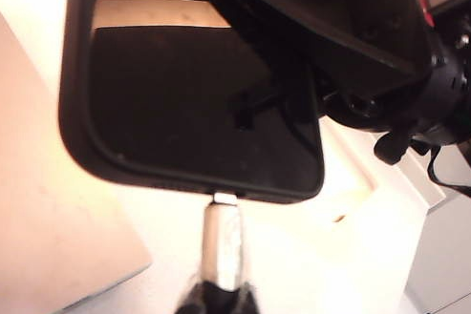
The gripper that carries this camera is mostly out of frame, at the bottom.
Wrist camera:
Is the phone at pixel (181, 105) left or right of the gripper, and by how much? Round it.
Close to 1 cm left.
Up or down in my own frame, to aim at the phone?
Looks like up.
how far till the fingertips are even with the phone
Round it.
That'd be 3 cm.
